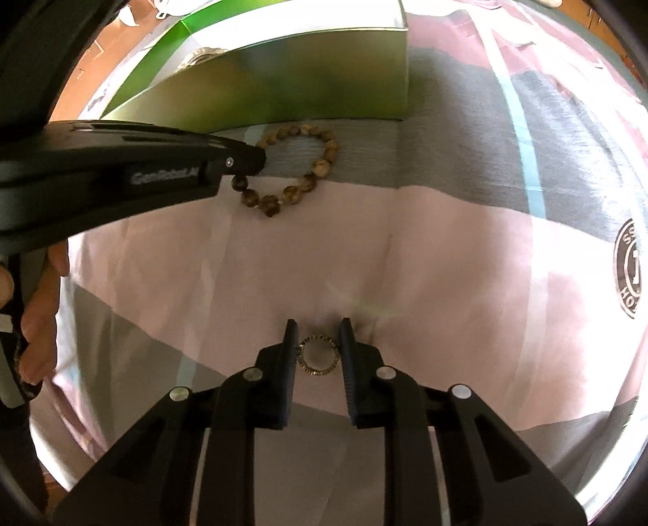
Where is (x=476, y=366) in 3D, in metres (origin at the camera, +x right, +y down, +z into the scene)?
(0.084, 0.055, 0.106)

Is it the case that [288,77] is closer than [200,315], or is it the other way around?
[288,77]

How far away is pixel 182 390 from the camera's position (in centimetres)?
6.4

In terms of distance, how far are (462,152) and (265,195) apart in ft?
0.431

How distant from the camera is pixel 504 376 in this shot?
0.330ft

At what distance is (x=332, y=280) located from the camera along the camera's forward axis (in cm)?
13.3

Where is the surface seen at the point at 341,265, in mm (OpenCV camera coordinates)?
(11, 1, 134)

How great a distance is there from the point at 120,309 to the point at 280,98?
216 millimetres

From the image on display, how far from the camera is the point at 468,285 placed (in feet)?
0.381

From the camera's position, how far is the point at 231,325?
0.141 m

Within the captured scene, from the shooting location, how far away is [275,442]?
4.76 inches

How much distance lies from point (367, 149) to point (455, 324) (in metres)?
0.115

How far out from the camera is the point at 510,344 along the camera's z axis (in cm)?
10.3

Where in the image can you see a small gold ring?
(318, 356)

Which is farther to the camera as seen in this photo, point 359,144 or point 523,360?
point 359,144

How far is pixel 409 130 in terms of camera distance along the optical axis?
0.459 feet

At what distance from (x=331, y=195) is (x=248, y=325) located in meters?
0.090

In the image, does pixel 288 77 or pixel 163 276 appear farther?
pixel 163 276
